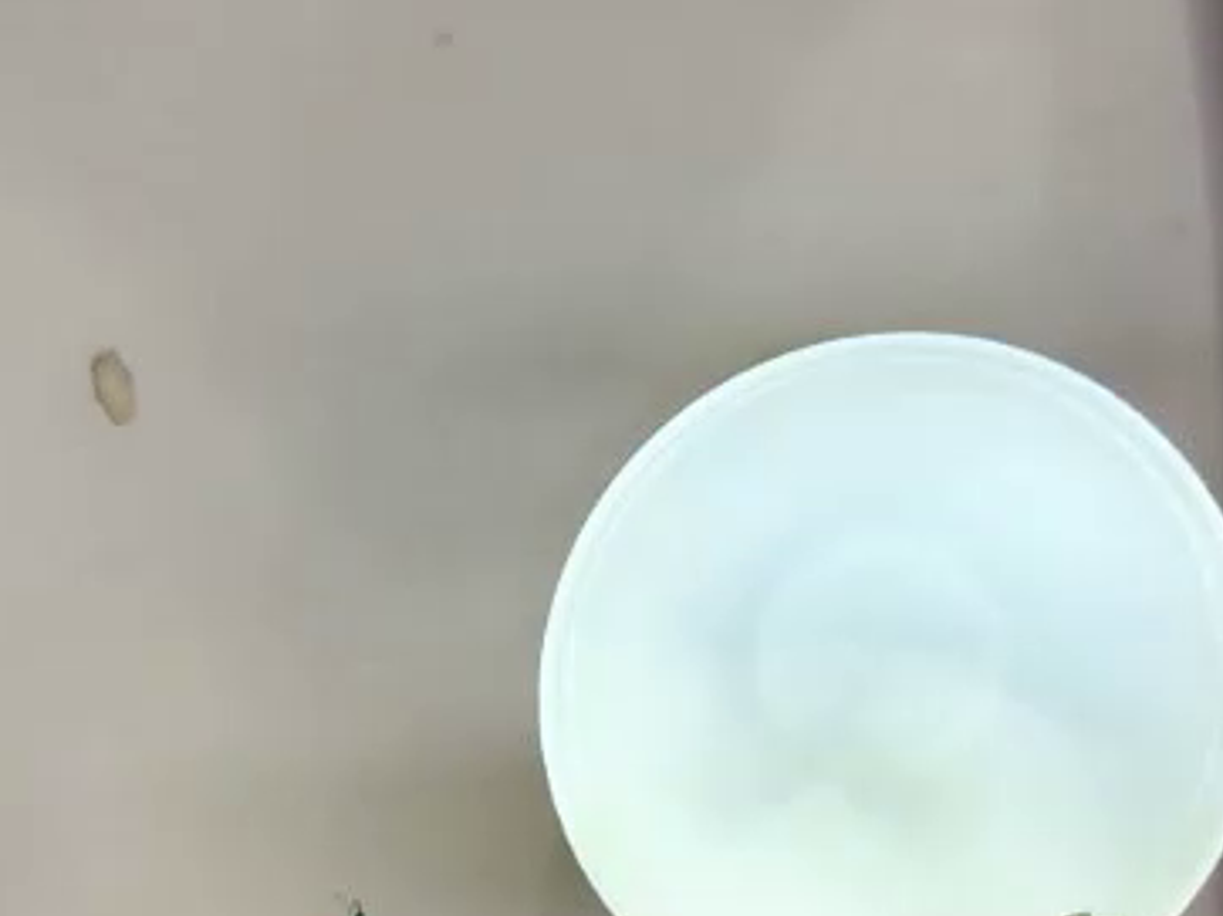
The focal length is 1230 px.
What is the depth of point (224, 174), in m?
0.23
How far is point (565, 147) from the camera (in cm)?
22.1
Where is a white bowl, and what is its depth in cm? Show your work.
Position in the image: (903, 674)
Edge pixels: (599, 888), (1201, 487)
Size in pixels = √((1201 − 599)² + (888 − 487)²) = 723 px
Real size ≈ 11.1 cm
Depth = focal length × real size ÷ size in pixels = 1230 × 11.1 ÷ 723 = 18.9 cm
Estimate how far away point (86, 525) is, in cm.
23.9
